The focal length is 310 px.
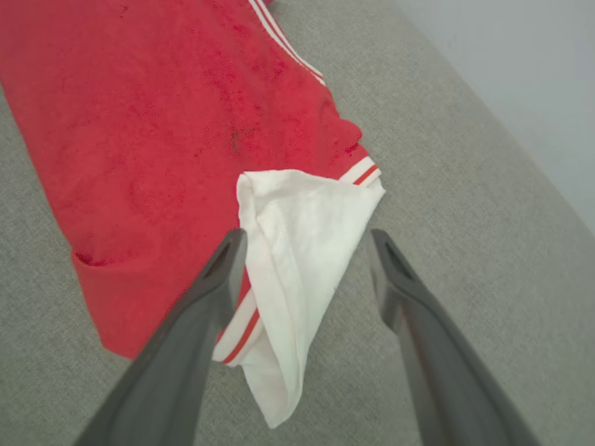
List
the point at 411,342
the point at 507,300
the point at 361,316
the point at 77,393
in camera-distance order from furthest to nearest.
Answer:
the point at 507,300
the point at 361,316
the point at 77,393
the point at 411,342

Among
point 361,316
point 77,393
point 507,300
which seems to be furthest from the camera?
point 507,300

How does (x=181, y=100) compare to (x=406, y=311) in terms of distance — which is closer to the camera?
(x=406, y=311)

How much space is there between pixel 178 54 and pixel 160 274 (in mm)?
130

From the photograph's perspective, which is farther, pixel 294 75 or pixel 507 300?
pixel 507 300

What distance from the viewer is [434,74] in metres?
0.298

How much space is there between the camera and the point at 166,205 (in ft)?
0.531

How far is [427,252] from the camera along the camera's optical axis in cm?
22.3

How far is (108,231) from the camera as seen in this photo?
0.153 m

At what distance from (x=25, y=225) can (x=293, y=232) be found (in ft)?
0.474

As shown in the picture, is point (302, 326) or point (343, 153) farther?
point (343, 153)

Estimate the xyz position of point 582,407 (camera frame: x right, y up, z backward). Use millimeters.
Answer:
(244, -159, -241)

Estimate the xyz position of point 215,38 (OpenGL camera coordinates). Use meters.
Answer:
(-0.051, 0.116, -0.187)

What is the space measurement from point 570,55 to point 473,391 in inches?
19.35

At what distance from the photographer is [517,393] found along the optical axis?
220mm

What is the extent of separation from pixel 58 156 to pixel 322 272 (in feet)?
0.510

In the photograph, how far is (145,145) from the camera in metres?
0.166

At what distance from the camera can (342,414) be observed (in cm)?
17.9

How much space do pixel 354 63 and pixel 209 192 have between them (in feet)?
0.578

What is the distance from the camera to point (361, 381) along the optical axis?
18.6cm

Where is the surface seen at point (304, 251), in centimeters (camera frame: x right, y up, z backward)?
(0.4, -1.7, -17.6)

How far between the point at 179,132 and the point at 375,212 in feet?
0.456

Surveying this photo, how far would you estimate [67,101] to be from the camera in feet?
0.519
